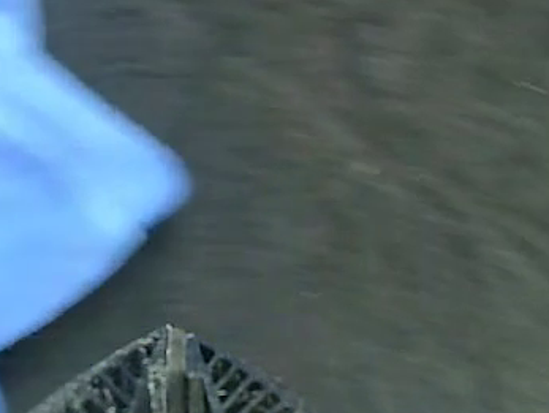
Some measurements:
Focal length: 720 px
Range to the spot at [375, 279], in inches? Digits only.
7.2

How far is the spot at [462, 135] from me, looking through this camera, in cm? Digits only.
19.0

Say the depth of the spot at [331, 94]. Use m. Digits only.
0.189

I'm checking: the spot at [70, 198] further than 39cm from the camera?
no

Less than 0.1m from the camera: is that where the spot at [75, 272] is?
no

